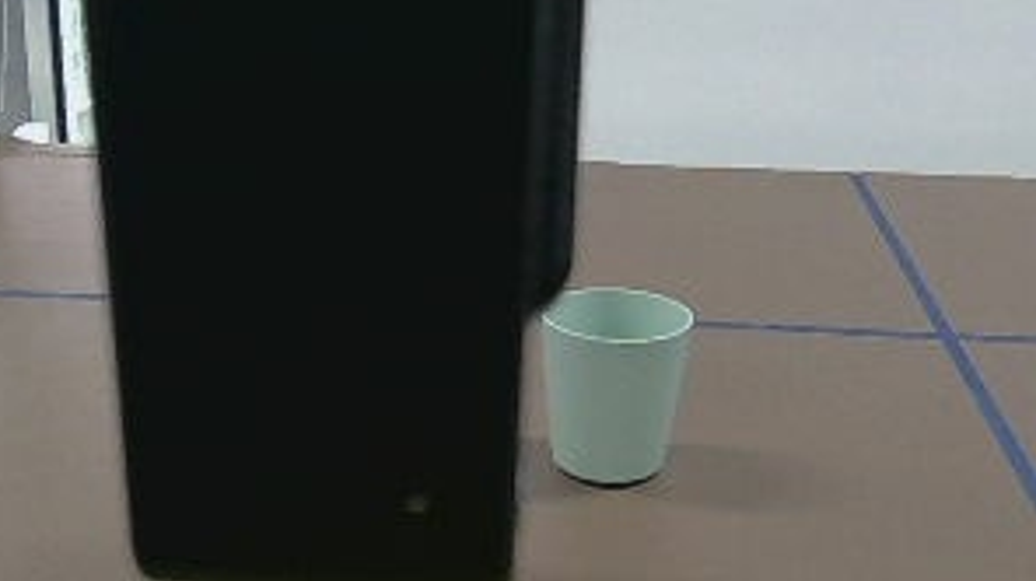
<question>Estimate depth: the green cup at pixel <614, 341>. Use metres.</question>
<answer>approx. 0.795 metres</answer>
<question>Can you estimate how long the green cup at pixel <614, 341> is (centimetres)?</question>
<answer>approx. 10.6 centimetres</answer>
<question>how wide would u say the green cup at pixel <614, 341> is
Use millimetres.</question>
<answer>approx. 66 millimetres</answer>
